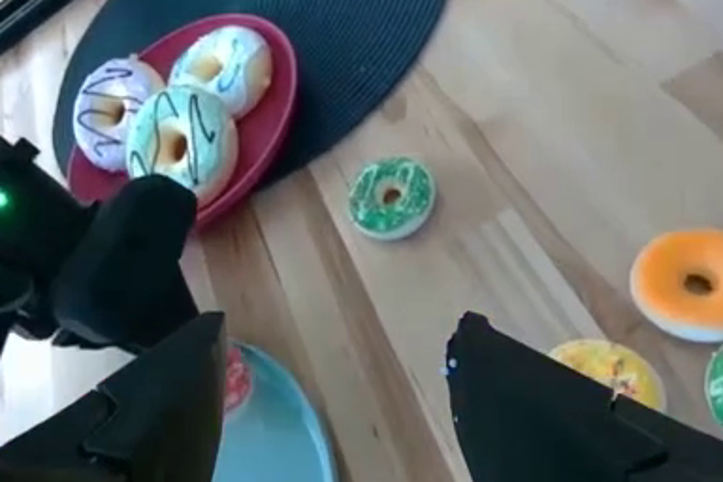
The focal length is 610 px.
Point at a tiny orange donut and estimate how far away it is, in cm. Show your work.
Position in the image: (703, 289)
Edges: (703, 228), (703, 341)
Size in the image = 341 - 228 = 113 px
True size ≈ 4.7 cm
Distance = focal length · true size / size in the image = 610 · 4.7 / 113 = 25.4 cm
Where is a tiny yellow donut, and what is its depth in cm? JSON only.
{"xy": [597, 358], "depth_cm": 24.8}
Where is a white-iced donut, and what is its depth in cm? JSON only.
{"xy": [224, 64], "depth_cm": 43.6}
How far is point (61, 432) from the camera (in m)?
0.064
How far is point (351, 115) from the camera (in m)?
0.401
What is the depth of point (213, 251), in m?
0.404
